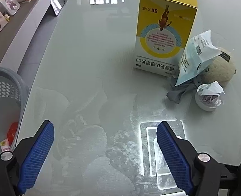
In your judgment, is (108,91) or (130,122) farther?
(108,91)

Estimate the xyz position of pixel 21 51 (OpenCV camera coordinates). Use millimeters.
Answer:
(-687, -305, 989)

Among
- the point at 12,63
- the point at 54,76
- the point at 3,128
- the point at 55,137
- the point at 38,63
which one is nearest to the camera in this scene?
the point at 55,137

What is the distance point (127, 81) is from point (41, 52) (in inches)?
53.08

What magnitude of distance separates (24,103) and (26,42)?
1085mm

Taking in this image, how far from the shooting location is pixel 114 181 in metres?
0.161

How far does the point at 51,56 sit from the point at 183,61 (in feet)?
0.681

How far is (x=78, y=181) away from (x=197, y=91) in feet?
0.600

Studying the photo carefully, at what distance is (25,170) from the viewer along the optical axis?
2.61 inches

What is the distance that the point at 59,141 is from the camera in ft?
0.597

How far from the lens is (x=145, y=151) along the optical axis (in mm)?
181

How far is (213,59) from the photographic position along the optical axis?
0.182m

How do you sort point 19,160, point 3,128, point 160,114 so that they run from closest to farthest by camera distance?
point 19,160 < point 160,114 < point 3,128

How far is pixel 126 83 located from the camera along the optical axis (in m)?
0.235

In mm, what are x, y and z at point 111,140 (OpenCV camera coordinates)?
(-10, 48, 188)

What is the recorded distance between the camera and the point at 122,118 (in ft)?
0.669

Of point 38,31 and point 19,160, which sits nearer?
point 19,160

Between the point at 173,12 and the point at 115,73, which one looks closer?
the point at 173,12

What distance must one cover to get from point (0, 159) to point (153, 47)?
19.6cm

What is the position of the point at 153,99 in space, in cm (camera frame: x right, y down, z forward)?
(4.3, 0.2, 22.1)

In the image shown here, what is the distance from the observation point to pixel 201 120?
205 mm

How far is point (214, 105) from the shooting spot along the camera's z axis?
199mm

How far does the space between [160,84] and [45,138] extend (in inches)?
6.99
